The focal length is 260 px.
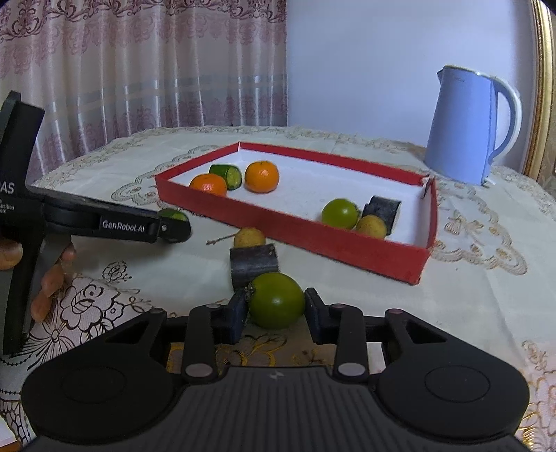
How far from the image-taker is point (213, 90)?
1.02 m

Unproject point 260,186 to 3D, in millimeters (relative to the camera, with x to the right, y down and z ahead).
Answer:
(-19, -55, 309)

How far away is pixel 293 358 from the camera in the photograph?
0.439 feet

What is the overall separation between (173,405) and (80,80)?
3.456 ft

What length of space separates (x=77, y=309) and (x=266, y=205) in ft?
0.73

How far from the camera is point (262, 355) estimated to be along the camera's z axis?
13.5 cm

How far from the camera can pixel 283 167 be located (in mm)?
404

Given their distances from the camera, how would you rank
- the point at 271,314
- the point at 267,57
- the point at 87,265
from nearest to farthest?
1. the point at 271,314
2. the point at 87,265
3. the point at 267,57

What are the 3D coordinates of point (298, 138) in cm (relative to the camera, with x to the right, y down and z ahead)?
(5.2, -21.8, 58.1)

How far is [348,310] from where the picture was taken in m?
0.09

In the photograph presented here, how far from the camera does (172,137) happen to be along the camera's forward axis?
621 mm

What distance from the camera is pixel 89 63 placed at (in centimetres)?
59.7

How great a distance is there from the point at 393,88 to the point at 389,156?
2.262ft

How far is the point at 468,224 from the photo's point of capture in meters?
0.27

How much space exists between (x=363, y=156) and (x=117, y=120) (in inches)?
36.54

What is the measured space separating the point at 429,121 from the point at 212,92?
3.128ft

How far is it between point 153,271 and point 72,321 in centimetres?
8.6

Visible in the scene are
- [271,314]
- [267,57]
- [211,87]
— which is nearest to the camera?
[271,314]

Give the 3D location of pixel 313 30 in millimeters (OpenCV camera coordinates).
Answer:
(185, -1012, 1004)

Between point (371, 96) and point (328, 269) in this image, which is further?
point (371, 96)

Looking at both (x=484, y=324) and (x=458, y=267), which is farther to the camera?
(x=458, y=267)

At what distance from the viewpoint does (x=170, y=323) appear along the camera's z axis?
0.08 m
